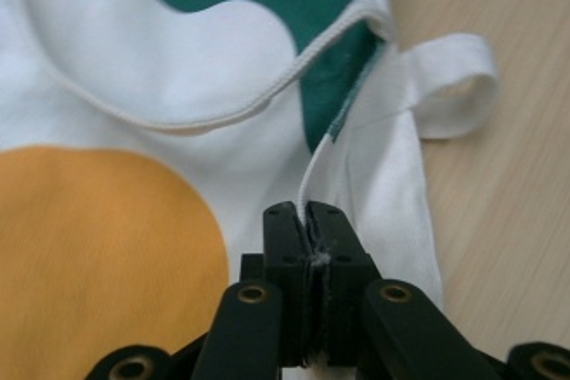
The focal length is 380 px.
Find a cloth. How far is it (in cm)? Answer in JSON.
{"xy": [59, 228], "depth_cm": 15.8}
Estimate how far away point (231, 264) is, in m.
0.14
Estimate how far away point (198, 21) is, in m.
0.19
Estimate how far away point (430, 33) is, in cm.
18.4
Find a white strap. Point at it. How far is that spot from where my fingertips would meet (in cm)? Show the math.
Where the fingertips would meet: at (302, 231), depth ≈ 11.4 cm
White strap: at (449, 68), depth ≈ 13.8 cm
Ahead = object depth - fingertip depth = 13.8 - 11.4 = 2.4 cm
Right of the fingertips ≈ 5.6 cm
Down from the fingertips ≈ -5.8 cm
Distance = √(ahead² + right² + down²) = √(2.4² + 5.6² + (-5.8)²) = 8.4 cm
